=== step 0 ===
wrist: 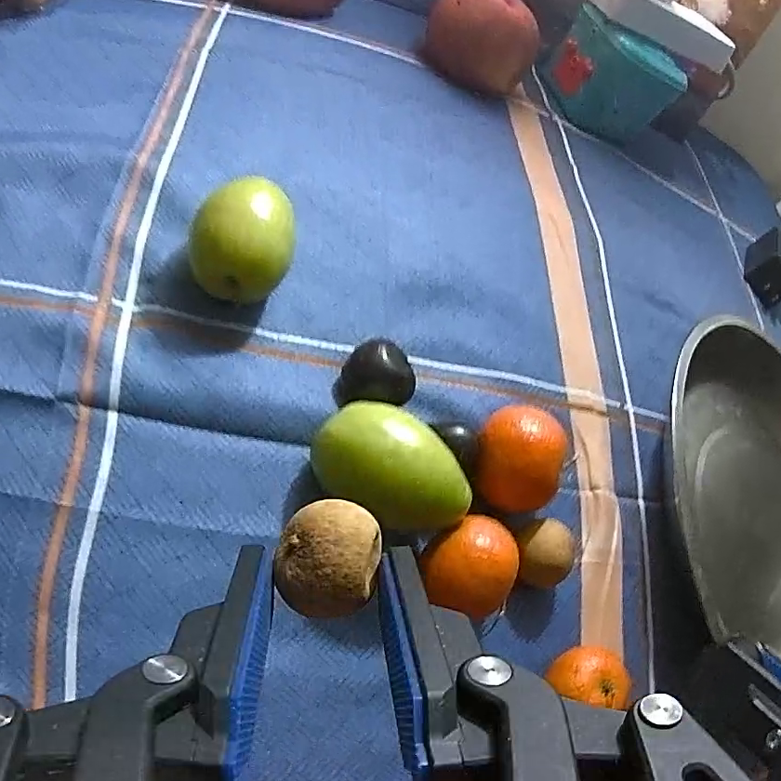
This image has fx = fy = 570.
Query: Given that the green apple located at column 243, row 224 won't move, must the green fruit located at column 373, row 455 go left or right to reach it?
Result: left
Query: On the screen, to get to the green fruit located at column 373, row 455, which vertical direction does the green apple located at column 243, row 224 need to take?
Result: down
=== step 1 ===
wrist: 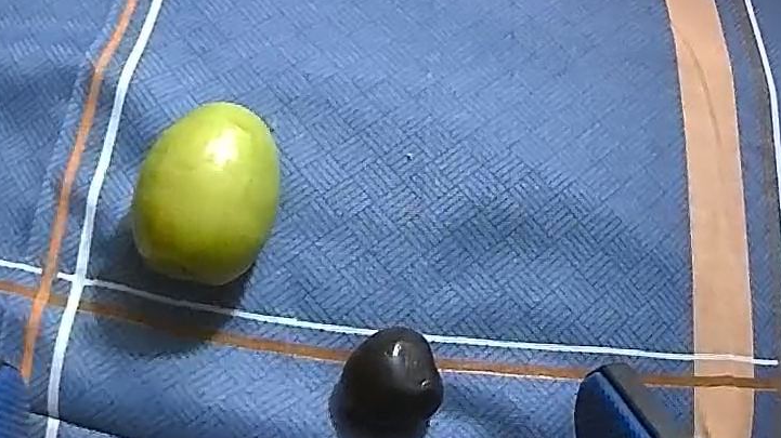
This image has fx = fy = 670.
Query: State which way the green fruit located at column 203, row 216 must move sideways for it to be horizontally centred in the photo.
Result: right
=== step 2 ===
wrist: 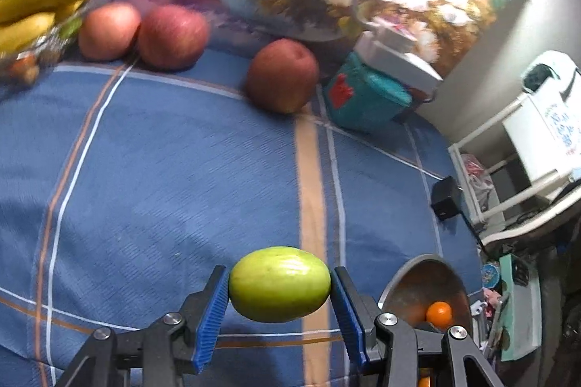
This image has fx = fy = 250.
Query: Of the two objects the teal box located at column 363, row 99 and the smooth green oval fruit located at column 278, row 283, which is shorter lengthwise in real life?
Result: the smooth green oval fruit
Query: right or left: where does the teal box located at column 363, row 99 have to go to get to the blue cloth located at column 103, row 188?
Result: left
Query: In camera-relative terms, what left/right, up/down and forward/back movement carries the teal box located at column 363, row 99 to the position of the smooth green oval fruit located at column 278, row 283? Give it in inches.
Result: 4.0 inches to the left, then 6.3 inches down, then 6.1 inches back
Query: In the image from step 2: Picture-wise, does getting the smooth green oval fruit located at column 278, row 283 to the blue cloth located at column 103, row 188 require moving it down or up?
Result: up
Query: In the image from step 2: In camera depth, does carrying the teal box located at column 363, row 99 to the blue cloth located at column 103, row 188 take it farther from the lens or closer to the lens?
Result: closer
